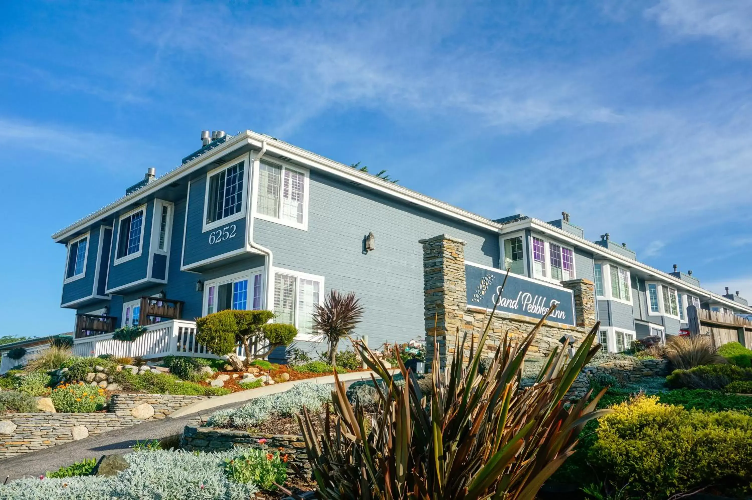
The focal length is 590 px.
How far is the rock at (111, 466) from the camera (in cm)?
623.4
